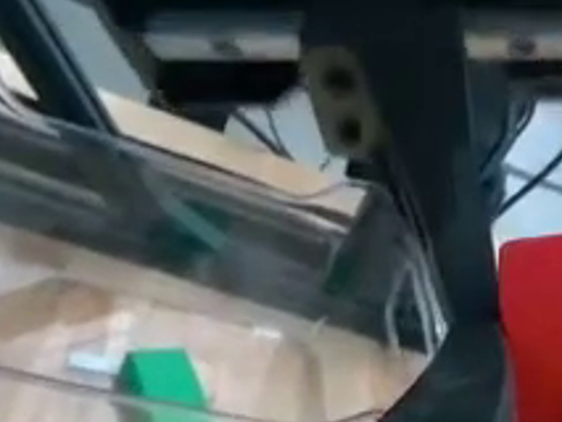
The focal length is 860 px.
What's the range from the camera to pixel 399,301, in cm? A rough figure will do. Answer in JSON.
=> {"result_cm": 54}
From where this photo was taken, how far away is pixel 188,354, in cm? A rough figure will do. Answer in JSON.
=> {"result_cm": 47}
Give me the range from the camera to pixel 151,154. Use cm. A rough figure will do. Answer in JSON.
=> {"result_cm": 49}
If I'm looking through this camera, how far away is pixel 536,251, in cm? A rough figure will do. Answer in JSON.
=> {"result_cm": 10}
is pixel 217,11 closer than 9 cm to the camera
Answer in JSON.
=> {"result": false}
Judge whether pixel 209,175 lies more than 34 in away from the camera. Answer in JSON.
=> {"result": false}
